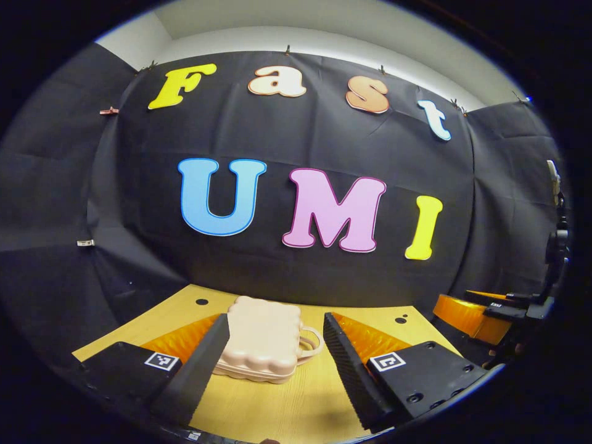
Q: Where along the depth axis is the small pink suitcase located at column 264, row 338, counting from the camera? Roughly is fine. Tell me briefly.
A: Around 15 inches.
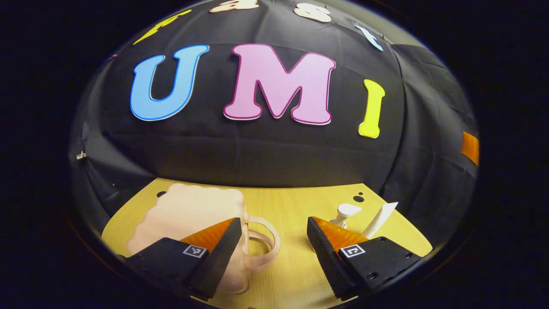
Q: Where along the depth axis is the white tube located at column 380, row 219, counting from the camera? Roughly is fine. Tell me briefly.
A: Around 8 inches.
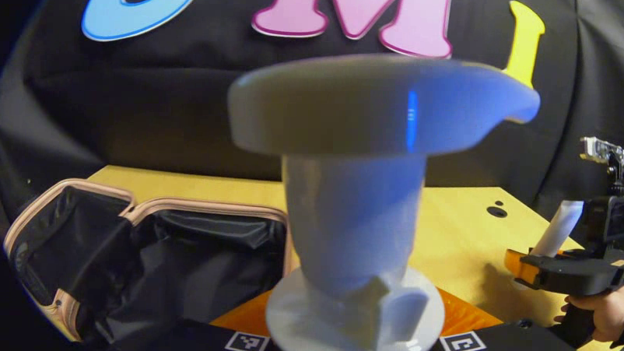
Q: Where along the depth axis is the spot at pixel column 470, row 293, counting from the camera? Roughly is fine. Tell me briefly.
A: Around 10 inches.
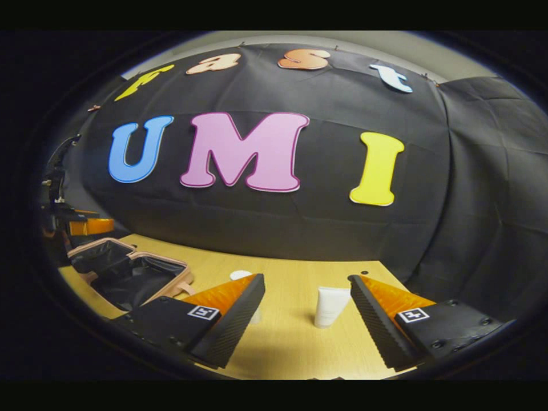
Q: Where along the depth axis is the spot at pixel column 278, row 212, counting from the camera? Roughly is fine. Tell me briefly.
A: Around 22 inches.
